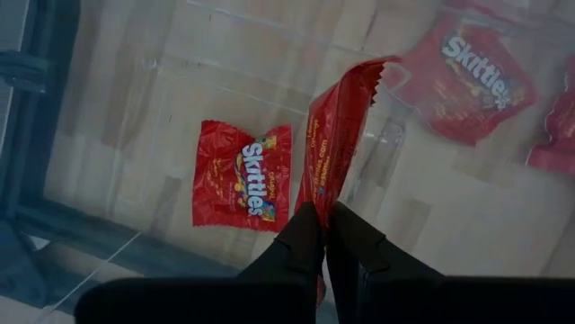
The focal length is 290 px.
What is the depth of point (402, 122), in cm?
20.8
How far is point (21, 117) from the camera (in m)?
0.208
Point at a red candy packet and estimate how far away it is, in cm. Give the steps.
Position in the image: (240, 192)
Endpoints: (195, 173), (289, 179)
Apparent span = sqrt((289 - 195)^2 + (179 - 173)^2) = 94 px
Physical span: about 6.9 cm
Distance from the camera = focal length * physical span / apparent span = 290 * 6.9 / 94 = 21.3 cm
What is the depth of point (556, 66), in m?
0.195
